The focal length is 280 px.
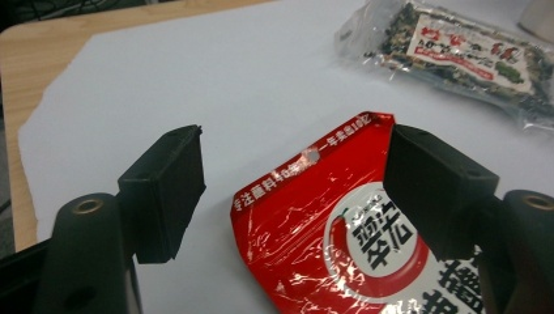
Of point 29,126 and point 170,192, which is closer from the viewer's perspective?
point 170,192

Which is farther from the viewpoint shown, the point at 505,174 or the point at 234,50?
the point at 234,50

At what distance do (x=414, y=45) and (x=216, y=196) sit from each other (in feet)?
0.845

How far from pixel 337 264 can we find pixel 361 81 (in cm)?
18.2

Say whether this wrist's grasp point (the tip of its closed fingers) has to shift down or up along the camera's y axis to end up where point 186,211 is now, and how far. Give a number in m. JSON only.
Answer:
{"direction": "down", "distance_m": 0.022}

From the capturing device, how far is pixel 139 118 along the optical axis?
21.8cm

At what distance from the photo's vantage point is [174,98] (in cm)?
23.5

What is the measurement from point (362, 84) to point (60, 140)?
254 millimetres

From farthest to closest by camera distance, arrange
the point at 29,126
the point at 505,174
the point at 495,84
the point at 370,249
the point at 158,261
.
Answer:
the point at 495,84 → the point at 505,174 → the point at 29,126 → the point at 370,249 → the point at 158,261

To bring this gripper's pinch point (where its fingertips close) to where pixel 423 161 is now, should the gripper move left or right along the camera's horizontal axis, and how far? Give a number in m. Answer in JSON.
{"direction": "right", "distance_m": 0.041}

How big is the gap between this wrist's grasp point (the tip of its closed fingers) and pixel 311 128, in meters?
0.128

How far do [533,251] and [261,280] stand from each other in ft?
0.399

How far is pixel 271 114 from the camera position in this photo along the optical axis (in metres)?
0.237

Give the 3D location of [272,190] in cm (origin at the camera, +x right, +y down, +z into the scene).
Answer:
(-0.3, 2.0, 17.5)

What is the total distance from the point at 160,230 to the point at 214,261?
9.4 cm

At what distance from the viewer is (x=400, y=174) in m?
0.099

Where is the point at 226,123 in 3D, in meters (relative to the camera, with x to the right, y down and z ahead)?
(-0.040, -0.027, 0.225)

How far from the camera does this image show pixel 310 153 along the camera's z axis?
0.635ft

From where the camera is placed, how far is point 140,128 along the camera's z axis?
0.697ft

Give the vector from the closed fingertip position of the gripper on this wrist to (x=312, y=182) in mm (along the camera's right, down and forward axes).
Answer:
(19, 21, 77)

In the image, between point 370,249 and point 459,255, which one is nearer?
point 459,255

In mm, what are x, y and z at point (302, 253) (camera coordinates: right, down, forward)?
(15, 55, 162)

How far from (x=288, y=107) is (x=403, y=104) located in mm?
110

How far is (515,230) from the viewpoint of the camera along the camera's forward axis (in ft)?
0.201

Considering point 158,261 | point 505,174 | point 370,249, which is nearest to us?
point 158,261

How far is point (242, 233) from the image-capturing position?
6.13 inches

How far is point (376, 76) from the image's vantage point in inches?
11.04
